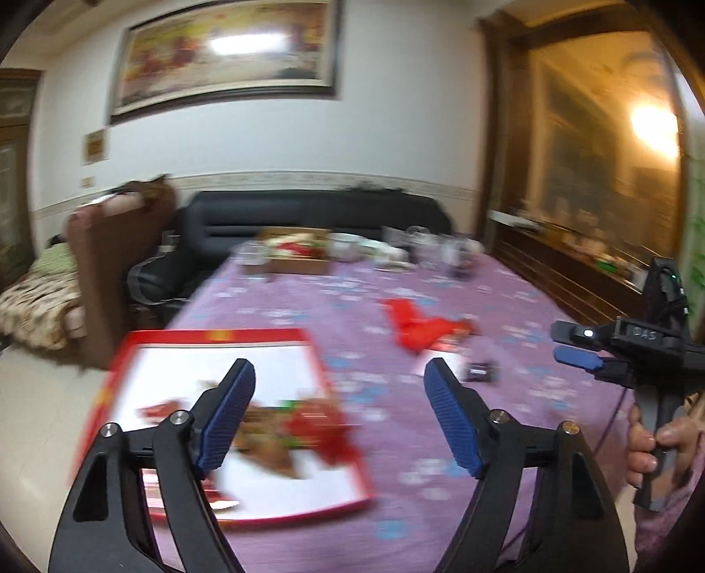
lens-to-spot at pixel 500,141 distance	1.523 m
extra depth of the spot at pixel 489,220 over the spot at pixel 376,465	1.451 m
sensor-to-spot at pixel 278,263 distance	0.637 m
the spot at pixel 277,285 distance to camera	0.572 m
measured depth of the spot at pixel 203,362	0.318 m
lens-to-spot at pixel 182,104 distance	1.416 m
